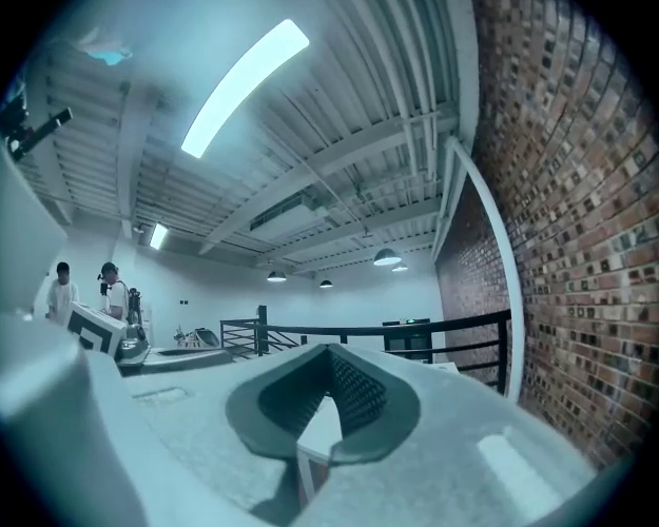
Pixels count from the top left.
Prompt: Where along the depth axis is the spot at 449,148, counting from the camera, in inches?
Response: ~44.2 in

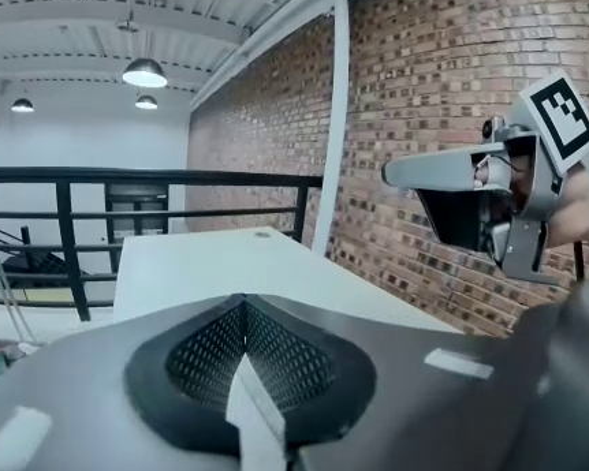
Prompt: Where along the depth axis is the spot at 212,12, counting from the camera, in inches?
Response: ~61.0 in

